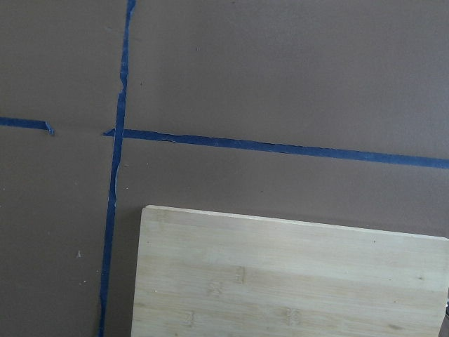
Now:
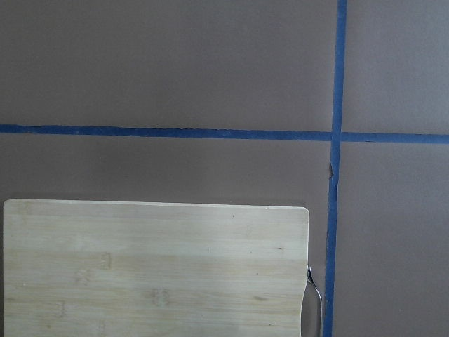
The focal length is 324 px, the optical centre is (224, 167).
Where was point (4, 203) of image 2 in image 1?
[143, 209]
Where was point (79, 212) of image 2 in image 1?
[217, 224]
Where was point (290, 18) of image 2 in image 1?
[446, 43]
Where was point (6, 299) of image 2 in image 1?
[136, 304]
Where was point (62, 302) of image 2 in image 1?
[192, 312]
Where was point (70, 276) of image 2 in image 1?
[202, 287]
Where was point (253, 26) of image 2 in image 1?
[406, 49]
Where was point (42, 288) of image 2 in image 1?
[173, 297]
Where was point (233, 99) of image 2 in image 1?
[379, 122]
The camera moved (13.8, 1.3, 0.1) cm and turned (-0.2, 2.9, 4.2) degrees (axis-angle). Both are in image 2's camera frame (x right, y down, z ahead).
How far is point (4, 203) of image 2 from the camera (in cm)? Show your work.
Match in image 1: (143, 209)
Lens distortion: small
With the camera's turn undone = (143, 209) rotated by (0.2, -2.9, -4.2) degrees = (129, 215)
Shift in x = 129 - 4 = 125 px
Pixels from centre = 129 - 224 = -95 px
Depth = (focal length · move right - pixels from centre · move ahead) / shift = (324 · 13.8 - (-95) · 0.1) / 125 = (4471.2 - (-9.5)) / 125 = 4480.7 / 125 = 35.8 cm
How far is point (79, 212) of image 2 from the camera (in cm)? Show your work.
Match in image 1: (217, 224)
Lens distortion: small
With the camera's turn undone = (217, 224) rotated by (0.2, -2.9, -4.2) degrees = (205, 224)
Shift in x = 205 - 79 = 126 px
Pixels from centre = 205 - 224 = -19 px
Depth = (focal length · move right - pixels from centre · move ahead) / shift = (324 · 13.8 - (-19) · 0.1) / 126 = (4471.2 - (-1.9)) / 126 = 4473.1 / 126 = 35.5 cm
